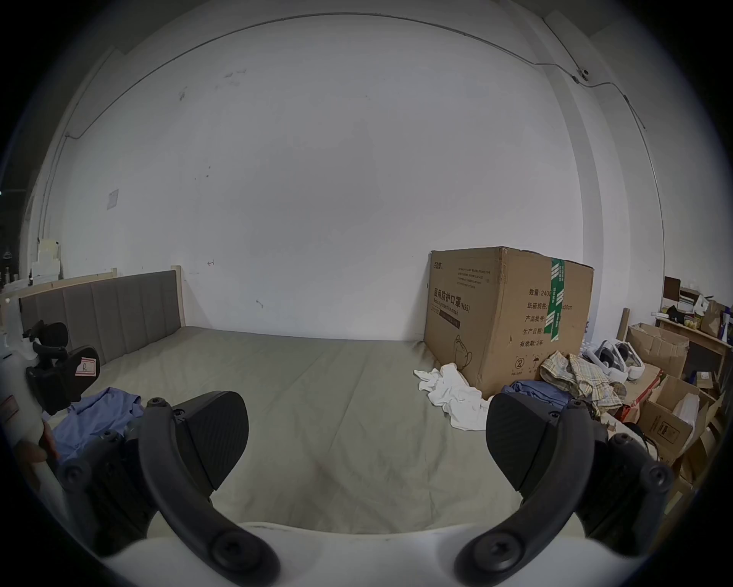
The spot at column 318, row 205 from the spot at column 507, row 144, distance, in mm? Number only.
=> 1293
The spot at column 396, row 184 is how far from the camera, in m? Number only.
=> 1.054
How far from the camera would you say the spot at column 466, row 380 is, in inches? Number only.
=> 25.8
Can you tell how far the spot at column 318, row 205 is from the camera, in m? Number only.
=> 1.054
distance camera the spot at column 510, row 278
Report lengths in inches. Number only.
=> 20.7
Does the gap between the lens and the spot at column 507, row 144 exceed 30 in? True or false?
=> true
